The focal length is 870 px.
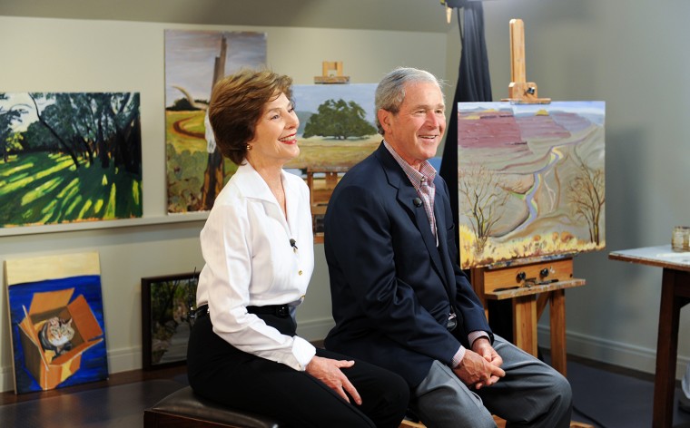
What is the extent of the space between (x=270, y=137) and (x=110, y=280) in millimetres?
2322

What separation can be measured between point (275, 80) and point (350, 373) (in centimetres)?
79

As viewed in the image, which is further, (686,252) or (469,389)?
(686,252)

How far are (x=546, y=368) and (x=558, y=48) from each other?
2.52 meters

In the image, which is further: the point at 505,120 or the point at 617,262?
the point at 617,262

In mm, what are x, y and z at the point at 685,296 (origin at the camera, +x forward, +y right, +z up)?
(3387, 1320, -319)

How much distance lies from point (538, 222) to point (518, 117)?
1.46 feet

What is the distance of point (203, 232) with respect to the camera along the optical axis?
218 cm

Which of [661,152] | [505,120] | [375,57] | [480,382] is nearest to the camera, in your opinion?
[480,382]

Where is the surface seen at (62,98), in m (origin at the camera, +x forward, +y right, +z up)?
(4.10, -1.33, 0.54)

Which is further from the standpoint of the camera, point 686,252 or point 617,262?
point 617,262

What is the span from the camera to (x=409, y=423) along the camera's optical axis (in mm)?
3256

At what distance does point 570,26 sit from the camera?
4.57 metres

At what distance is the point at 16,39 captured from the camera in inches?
156

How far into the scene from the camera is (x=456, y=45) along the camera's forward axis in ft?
17.1

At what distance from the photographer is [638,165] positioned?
14.2 ft

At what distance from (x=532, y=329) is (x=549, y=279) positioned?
22 centimetres

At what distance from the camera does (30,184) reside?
4.06 metres

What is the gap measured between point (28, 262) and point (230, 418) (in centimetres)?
229

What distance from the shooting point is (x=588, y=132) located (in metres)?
3.76

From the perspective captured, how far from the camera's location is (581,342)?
4.65 metres

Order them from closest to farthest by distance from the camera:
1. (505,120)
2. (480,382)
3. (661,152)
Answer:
(480,382) → (505,120) → (661,152)

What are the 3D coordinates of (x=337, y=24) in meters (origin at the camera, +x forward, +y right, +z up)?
(4.86, -0.04, 1.06)
